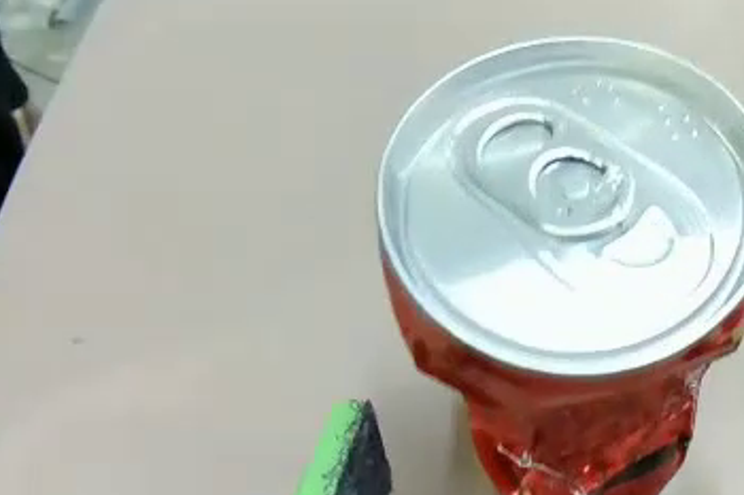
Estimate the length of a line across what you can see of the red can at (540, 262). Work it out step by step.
Real span ~ 4.9 cm
Endpoints: (380, 186), (730, 352)
Span in pixels = sqrt((730 - 380)**2 + (352 - 186)**2) = 387 px
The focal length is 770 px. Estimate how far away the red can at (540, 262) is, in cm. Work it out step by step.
Distance = focal length * real span / span in pixels = 770 * 4.9 / 387 = 9.7 cm
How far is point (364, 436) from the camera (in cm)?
12.9
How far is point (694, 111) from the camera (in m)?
0.100
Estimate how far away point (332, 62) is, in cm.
27.7
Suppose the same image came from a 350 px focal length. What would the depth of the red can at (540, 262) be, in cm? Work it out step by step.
Distance = focal length * real span / span in pixels = 350 * 4.9 / 387 = 4.4 cm
